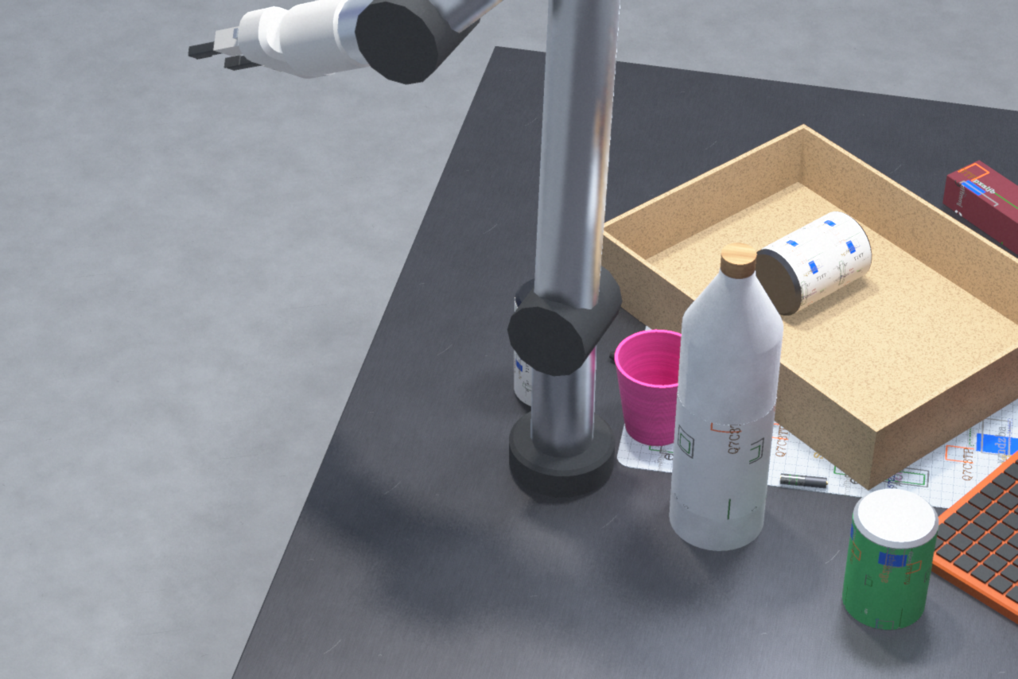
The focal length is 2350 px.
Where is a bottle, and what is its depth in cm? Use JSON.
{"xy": [725, 407], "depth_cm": 204.5}
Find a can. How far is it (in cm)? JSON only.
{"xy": [889, 559], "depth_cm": 202.0}
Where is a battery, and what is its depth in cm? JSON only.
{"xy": [803, 480], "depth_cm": 221.5}
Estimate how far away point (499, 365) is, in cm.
235.8
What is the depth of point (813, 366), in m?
2.35
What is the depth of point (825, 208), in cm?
255.6
